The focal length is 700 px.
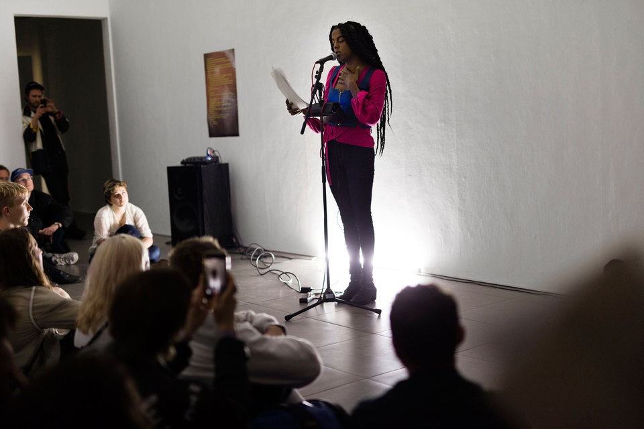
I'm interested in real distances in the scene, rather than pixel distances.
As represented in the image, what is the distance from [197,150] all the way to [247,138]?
909 millimetres

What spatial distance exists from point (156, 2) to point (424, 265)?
450cm

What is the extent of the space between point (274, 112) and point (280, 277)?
5.88 feet

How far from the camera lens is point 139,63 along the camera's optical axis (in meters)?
8.09

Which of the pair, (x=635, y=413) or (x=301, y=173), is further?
(x=301, y=173)

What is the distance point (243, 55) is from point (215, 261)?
207 inches

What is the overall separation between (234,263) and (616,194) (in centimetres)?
326

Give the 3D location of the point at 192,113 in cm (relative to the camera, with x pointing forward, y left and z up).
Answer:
(738, 137, 107)

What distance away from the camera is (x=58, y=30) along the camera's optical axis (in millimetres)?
10062

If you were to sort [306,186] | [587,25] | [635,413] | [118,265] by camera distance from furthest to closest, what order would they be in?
[306,186] → [587,25] → [118,265] → [635,413]

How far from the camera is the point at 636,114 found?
3.85m

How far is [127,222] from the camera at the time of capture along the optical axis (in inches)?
201

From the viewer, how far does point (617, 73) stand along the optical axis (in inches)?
154

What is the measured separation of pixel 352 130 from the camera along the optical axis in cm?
413

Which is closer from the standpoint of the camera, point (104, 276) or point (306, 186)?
point (104, 276)

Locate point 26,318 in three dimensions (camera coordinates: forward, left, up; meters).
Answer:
(2.26, 0.96, -0.34)

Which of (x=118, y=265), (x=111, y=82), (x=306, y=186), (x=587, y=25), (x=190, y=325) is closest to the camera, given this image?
(x=190, y=325)

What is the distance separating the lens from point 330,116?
13.3 ft

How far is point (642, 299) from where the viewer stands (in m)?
1.30

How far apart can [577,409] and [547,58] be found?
3.20 meters

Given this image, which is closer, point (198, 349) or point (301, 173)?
point (198, 349)

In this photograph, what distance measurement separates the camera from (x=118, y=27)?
8.38m

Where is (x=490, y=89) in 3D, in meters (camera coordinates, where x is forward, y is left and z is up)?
(4.52, -1.09, 0.81)
